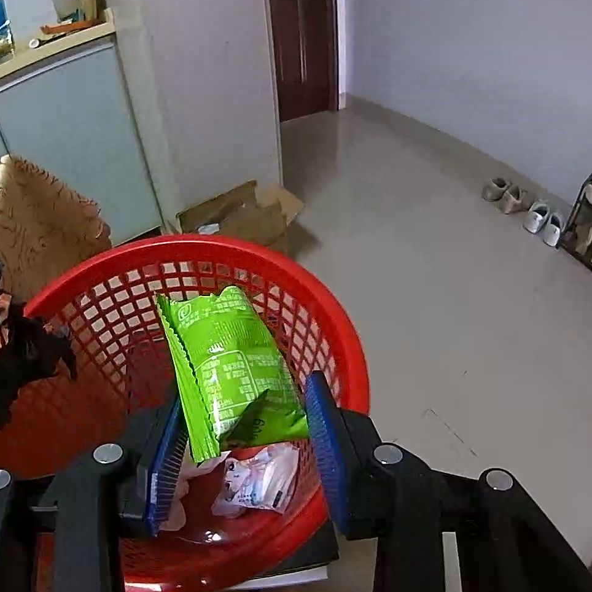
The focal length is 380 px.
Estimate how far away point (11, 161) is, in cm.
40.3
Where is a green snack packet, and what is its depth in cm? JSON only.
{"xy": [237, 391], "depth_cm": 9.8}
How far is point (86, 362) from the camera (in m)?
0.253
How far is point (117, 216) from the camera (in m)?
1.189
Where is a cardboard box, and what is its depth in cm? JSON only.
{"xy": [251, 214], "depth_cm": 96.9}
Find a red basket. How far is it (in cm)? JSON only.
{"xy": [60, 416], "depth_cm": 22.4}
